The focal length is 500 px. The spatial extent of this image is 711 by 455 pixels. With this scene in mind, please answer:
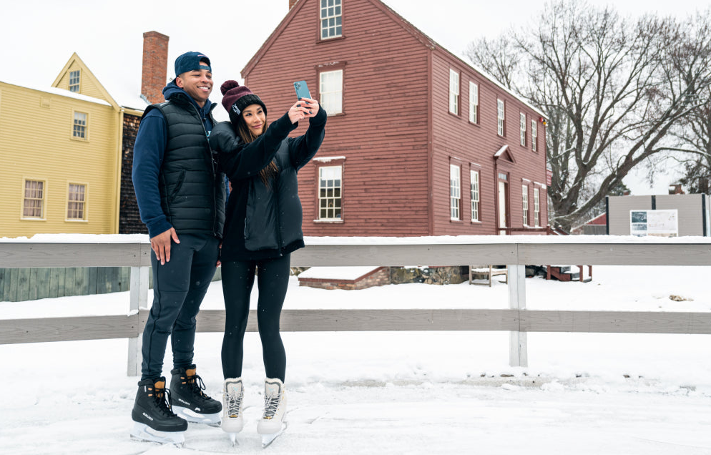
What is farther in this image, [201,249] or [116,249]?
[116,249]

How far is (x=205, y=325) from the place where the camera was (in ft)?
13.2

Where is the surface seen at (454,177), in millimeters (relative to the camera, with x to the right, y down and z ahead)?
(3175, -1617, 15941)

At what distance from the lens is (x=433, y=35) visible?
15121mm

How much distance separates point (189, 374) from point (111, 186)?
19880mm

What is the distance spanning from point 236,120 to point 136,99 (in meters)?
22.1

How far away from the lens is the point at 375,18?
49.8 ft

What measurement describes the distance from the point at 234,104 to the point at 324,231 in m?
12.6

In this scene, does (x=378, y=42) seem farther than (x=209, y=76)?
Yes

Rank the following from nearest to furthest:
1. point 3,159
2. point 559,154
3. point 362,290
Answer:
point 362,290 < point 3,159 < point 559,154

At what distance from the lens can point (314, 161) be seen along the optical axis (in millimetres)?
15736

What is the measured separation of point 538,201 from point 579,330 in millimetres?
20931

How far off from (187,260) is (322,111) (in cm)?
118

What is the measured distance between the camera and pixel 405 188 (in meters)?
14.6

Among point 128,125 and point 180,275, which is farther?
point 128,125

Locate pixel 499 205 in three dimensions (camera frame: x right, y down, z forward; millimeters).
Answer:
(5595, -848, 19304)

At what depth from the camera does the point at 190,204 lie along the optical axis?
2927mm

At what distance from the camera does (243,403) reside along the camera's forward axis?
9.92ft

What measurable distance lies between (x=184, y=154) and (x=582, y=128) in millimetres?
32694

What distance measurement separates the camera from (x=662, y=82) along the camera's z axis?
28879 millimetres

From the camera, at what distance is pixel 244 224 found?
287cm

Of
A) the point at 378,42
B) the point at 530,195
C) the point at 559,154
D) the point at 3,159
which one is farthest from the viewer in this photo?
the point at 559,154

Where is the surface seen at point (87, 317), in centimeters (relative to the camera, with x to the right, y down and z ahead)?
(-207, 69, 385)
